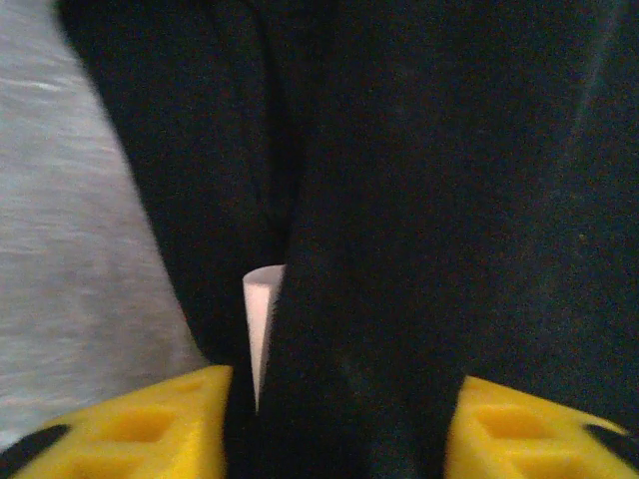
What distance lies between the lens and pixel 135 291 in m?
0.087

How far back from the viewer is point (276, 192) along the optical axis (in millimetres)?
89

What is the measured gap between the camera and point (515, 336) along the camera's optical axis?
0.107m

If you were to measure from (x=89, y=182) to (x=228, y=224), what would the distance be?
0.030m

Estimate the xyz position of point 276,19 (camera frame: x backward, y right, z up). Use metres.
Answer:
(-0.088, -0.011, 0.049)

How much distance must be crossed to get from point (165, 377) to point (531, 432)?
7.7 cm

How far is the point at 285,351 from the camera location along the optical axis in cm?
7.3

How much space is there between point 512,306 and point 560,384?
0.102 feet

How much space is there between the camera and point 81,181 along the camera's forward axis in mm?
82

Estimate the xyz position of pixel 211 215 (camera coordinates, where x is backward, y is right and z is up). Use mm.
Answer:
(-86, -25, 5)

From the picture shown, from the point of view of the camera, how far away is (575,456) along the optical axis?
0.057 metres

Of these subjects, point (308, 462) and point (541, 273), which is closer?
point (308, 462)

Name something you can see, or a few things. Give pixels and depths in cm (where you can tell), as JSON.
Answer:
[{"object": "pale strip", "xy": [260, 309], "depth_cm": 7.6}, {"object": "black t-shirt", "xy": [449, 200]}]

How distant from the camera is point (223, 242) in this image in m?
0.087

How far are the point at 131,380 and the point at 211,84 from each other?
0.226 ft

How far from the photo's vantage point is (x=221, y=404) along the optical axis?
0.080m

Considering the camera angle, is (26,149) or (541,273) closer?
(26,149)
